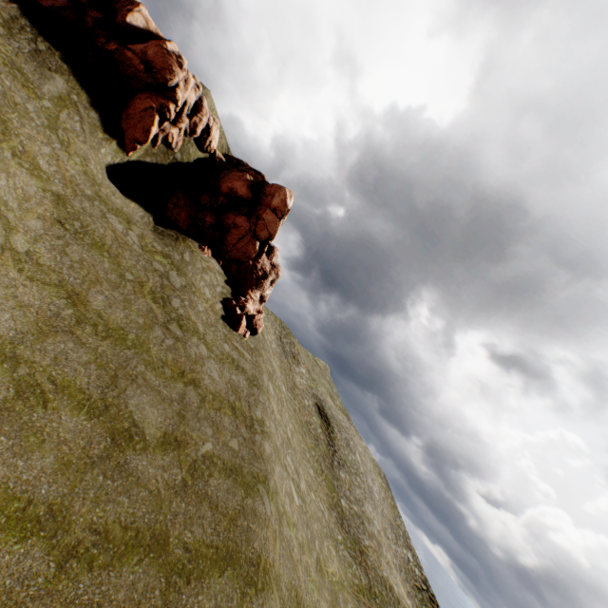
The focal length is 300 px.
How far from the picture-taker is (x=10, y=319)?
888cm

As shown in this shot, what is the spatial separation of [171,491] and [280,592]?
6.54 m

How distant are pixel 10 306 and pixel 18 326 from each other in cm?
63

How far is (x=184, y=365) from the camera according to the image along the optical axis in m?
14.5

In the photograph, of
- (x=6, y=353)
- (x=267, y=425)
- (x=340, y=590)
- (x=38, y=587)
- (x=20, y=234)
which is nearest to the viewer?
(x=38, y=587)

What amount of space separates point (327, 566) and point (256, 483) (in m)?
11.4

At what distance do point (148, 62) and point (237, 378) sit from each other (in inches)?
732

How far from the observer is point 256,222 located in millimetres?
23844

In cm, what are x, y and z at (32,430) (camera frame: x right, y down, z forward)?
(-722, 338, 809)

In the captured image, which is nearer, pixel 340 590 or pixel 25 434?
pixel 25 434

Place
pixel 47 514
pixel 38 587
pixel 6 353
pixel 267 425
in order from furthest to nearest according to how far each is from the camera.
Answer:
1. pixel 267 425
2. pixel 6 353
3. pixel 47 514
4. pixel 38 587

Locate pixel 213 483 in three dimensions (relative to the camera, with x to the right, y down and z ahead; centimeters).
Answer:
(-358, 707, 1200)

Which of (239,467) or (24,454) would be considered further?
(239,467)

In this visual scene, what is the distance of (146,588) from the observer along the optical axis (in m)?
8.25

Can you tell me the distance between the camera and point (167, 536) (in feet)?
31.1

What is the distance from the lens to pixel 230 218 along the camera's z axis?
2355cm

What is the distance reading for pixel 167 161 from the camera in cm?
2044

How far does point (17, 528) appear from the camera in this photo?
6.91 metres

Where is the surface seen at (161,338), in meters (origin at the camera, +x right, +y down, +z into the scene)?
(-6.60, 1.61, 14.12)

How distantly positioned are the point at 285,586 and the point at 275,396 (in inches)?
422

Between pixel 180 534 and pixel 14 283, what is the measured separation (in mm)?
9509

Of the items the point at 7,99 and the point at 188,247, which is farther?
the point at 188,247

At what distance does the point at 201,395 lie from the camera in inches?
565
